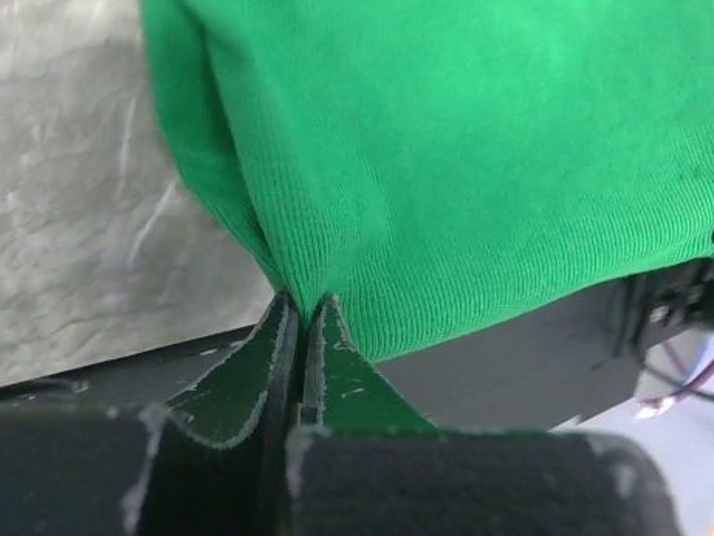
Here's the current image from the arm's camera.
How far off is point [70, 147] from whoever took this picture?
Approximately 15.2 cm.

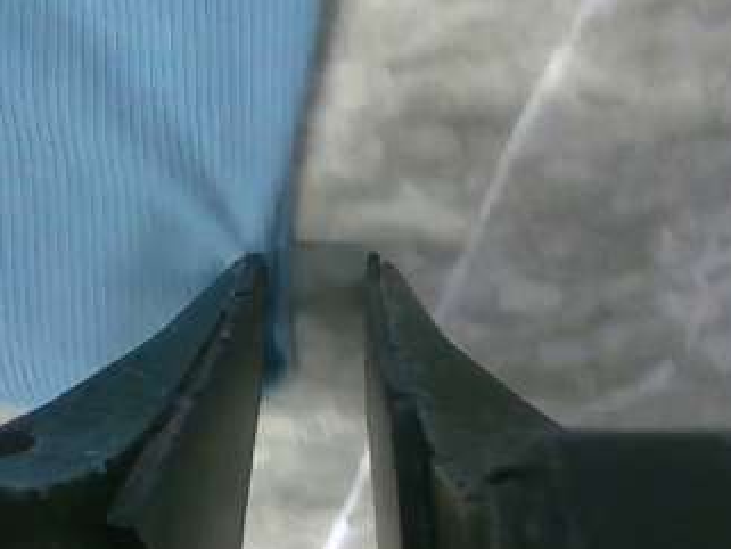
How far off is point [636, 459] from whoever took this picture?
Approximately 3.4 cm.

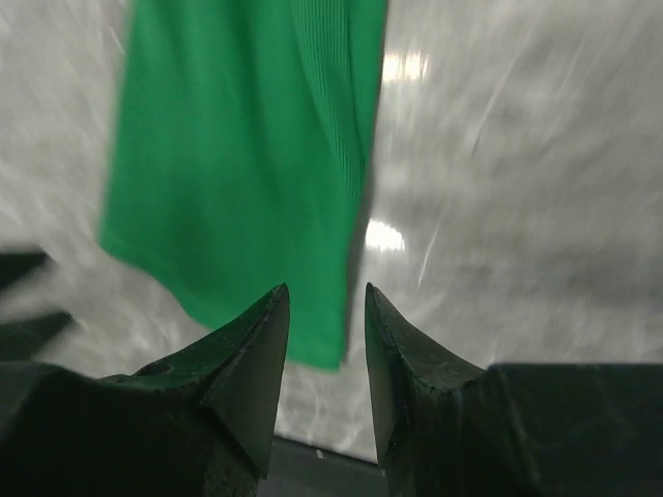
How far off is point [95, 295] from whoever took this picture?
Approximately 31.9 cm.

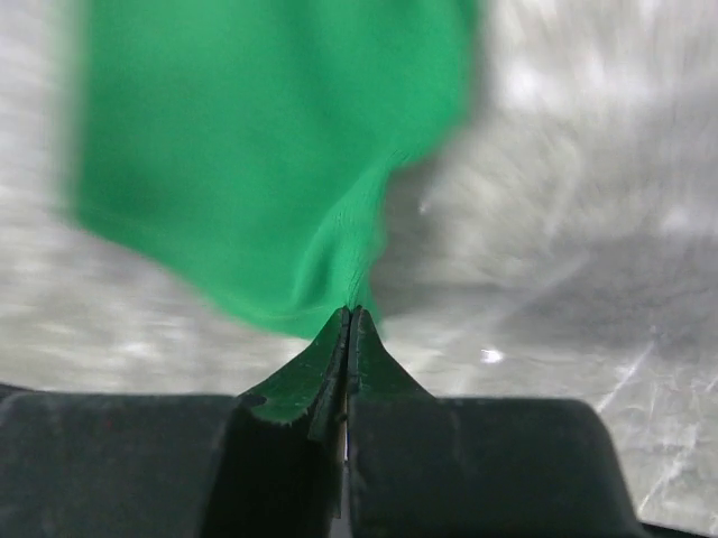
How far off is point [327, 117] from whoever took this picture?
Approximately 16.0 cm.

